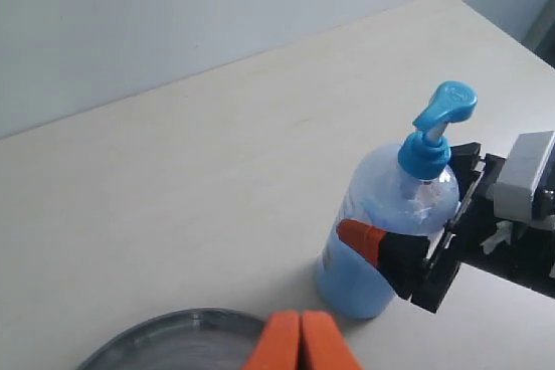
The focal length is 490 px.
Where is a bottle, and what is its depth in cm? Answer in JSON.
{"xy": [404, 190], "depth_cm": 36.0}
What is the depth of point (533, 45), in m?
1.360
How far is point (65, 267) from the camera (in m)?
0.500
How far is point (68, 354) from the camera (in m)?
0.451
